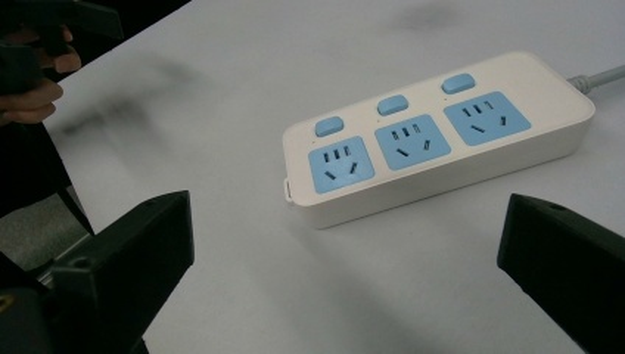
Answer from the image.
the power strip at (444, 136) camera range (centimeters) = 17.6
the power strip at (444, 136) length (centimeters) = 16.7
